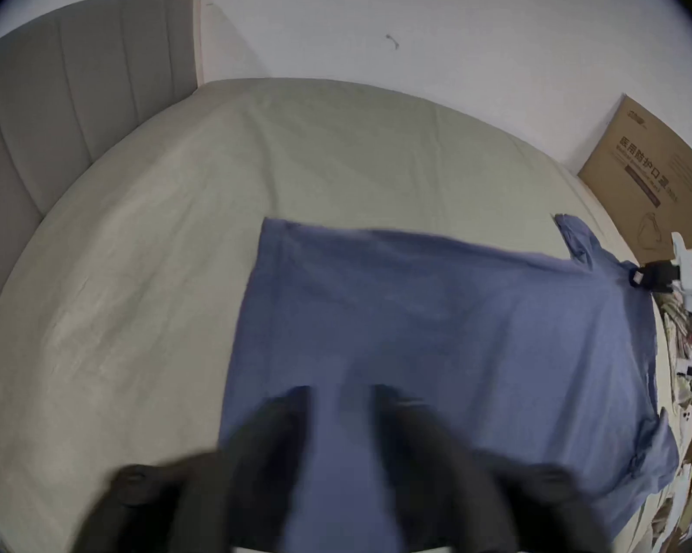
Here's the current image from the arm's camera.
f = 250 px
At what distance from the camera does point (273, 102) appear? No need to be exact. 41 centimeters.
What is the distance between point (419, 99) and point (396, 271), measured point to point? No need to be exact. 69 centimeters.
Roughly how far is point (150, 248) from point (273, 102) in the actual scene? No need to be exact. 41 centimeters.
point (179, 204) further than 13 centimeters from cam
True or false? True.
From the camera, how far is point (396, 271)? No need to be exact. 20 centimeters.
